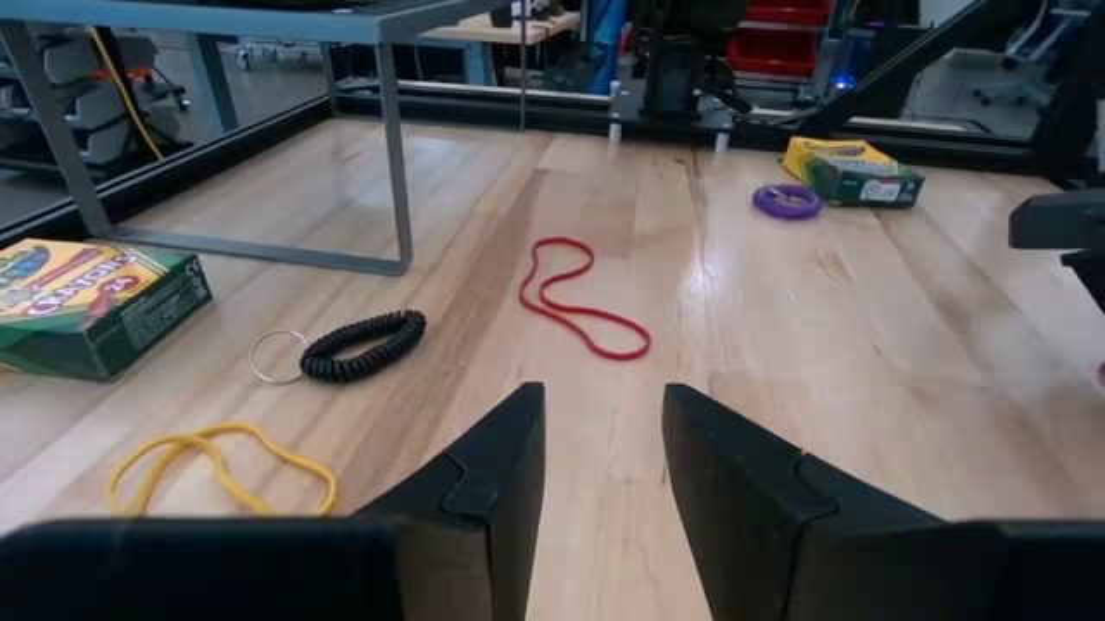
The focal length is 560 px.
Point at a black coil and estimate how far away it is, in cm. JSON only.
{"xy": [401, 325], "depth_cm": 27.8}
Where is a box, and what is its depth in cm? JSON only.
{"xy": [94, 299], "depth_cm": 24.7}
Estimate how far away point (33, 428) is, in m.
0.220
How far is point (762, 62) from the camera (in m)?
3.560
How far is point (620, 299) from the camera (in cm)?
31.7
